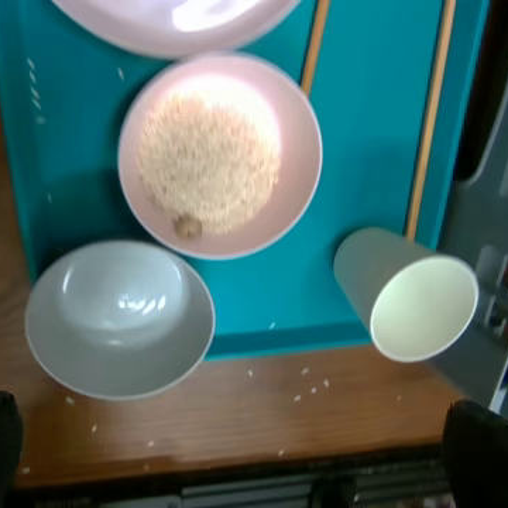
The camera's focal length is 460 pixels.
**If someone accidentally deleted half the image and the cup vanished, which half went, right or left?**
Right

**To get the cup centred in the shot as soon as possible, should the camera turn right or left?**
Right

